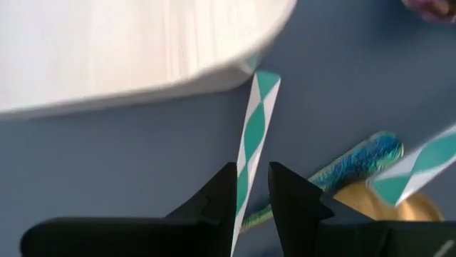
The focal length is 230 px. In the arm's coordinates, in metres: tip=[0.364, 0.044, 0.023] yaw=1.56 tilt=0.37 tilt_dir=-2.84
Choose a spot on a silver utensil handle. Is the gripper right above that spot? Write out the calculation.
Silver utensil handle: pixel (251, 143)
Going straight down, the gripper lands at: (252, 165)
Offset right in the picture ≈ 0.000 m
Offset up in the picture ≈ 0.012 m
Picture right, in the arm's axes = (cos(yaw), sin(yaw)) = (cos(1.56), sin(1.56)) = (0.011, 1.000)
Picture up, in the arm's axes = (-sin(yaw), cos(yaw)) = (-1.000, 0.011)
Move = offset right × picture right + offset up × picture up = 0.000 × (0.011, 1.000) + 0.012 × (-1.000, 0.011) = (-0.012, 0.000) m
Goal = tip + move = (0.364, 0.044) + (-0.012, 0.000) = (0.352, 0.044) m
Distance to move = √((-0.012)² + 0.000²) = 0.012 m
Lined up (within 0.02 m)? 0.012 < 0.02, so yes
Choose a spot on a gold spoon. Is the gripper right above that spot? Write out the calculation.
Gold spoon: pixel (417, 209)
Going straight down, the gripper lands at: (252, 165)
Offset right in the picture ≈ 0.076 m
Offset up in the picture ≈ -0.017 m
Picture right, in the arm's axes = (cos(yaw), sin(yaw)) = (cos(1.56), sin(1.56)) = (0.011, 1.000)
Picture up, in the arm's axes = (-sin(yaw), cos(yaw)) = (-1.000, 0.011)
Move = offset right × picture right + offset up × picture up = 0.076 × (0.011, 1.000) + (-0.017) × (-1.000, 0.011) = (0.018, 0.076) m
Goal = tip + move = (0.364, 0.044) + (0.018, 0.076) = (0.382, 0.120) m
Distance to move = √(0.018² + 0.076²) = 0.078 m
Lined up (within 0.02 m)? 0.078 ≥ 0.02, so no
